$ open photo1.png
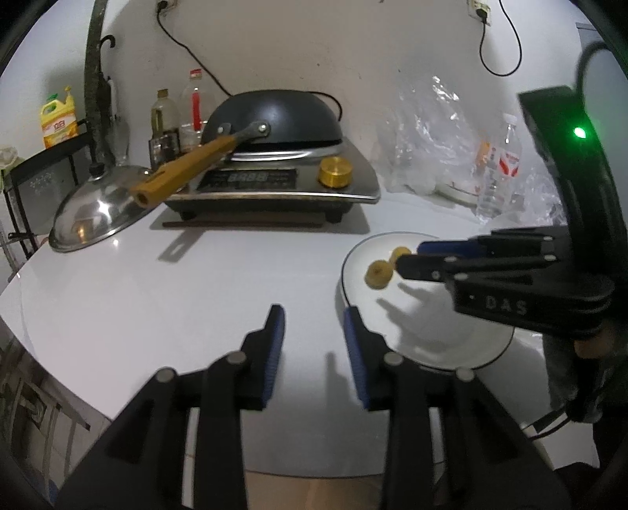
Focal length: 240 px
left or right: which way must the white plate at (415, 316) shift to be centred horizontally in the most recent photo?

left

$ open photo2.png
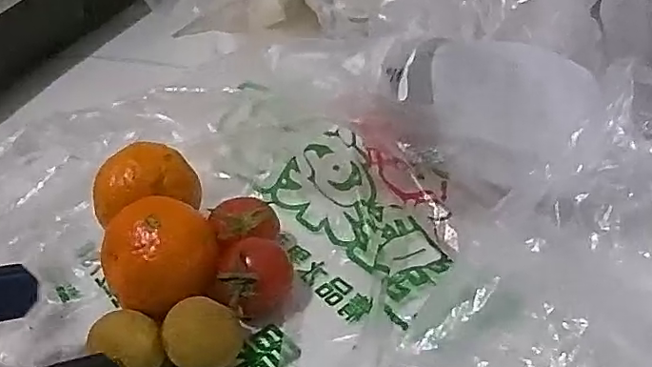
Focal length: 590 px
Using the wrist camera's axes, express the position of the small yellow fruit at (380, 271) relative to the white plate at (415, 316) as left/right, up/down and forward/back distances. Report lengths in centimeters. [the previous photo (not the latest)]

3.3 left, 4.0 up and 0.8 forward

